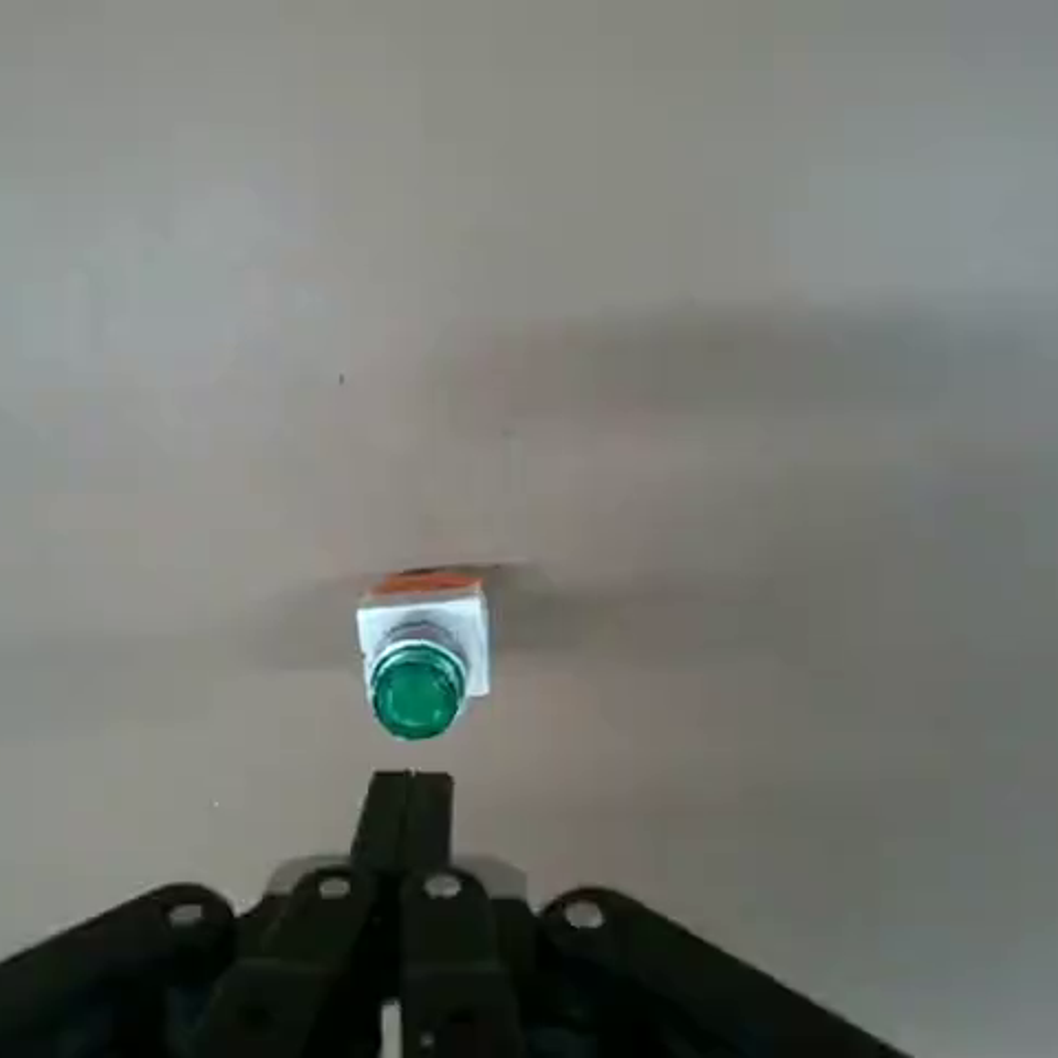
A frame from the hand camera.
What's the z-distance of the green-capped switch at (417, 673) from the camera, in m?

0.218 metres

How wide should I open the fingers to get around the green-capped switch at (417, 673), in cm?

2.5 centimetres

